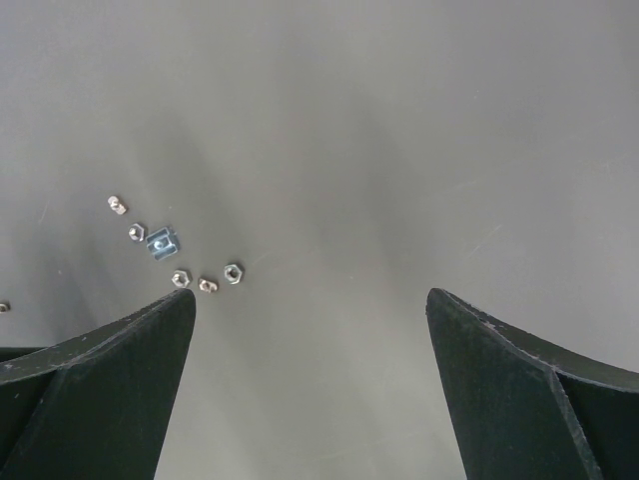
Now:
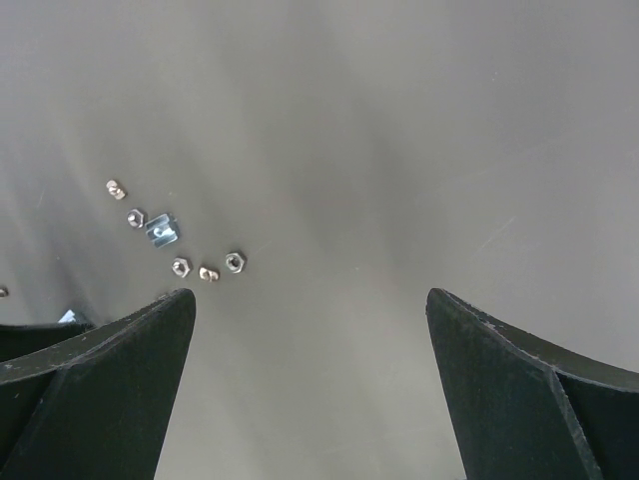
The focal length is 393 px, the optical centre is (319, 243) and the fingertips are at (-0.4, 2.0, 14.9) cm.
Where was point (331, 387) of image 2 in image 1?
[328, 393]
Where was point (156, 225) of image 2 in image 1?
[156, 239]
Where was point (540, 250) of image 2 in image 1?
[527, 255]
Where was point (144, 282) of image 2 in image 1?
[144, 295]
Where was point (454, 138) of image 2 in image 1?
[444, 149]
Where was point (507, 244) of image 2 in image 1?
[496, 249]
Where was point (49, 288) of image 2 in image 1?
[50, 302]
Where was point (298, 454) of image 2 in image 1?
[295, 460]
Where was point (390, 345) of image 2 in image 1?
[387, 350]
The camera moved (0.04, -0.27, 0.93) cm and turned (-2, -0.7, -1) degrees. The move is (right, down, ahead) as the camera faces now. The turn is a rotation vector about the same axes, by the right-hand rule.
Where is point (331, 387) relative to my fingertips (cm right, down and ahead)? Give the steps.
In image 1: (328, 393)
Lens distortion: small
With the camera's turn undone = (328, 393) rotated by (2, 0.7, 1) degrees = (330, 378)
Disparity in y = 378 - 387 = -9 px, too small to triangulate
Depth by eye ~ 26.6 cm
Right of the camera = (x - centre x) * depth / focal length = (331 - 319) * 26.6 / 393 = 0.8 cm
Down from the camera = (y - centre y) * depth / focal length = (387 - 243) * 26.6 / 393 = 9.7 cm
From the fingertips = (right, down, depth) - fingertips = (0.8, 9.7, 26.6) - (-0.4, 2.0, 14.9) = (1.2, 7.7, 11.7) cm
Between the fingers? no
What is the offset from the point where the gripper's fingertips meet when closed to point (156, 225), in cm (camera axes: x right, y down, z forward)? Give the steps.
In image 1: (156, 239)
Lens distortion: small
With the camera's turn undone = (156, 239) rotated by (2, 0.7, 1) degrees = (162, 223)
Disparity in x = 162 - 156 = 6 px, too small to triangulate
Depth by eye ~ 27.5 cm
Right of the camera = (x - centre x) * depth / focal length = (156 - 319) * 27.5 / 393 = -11.4 cm
Down from the camera = (y - centre y) * depth / focal length = (225 - 243) * 27.5 / 393 = -1.3 cm
From the fingertips = (right, down, depth) - fingertips = (-11.4, -1.3, 27.5) - (-0.4, 2.0, 14.9) = (-11.0, -3.3, 12.6) cm
Between the fingers? no
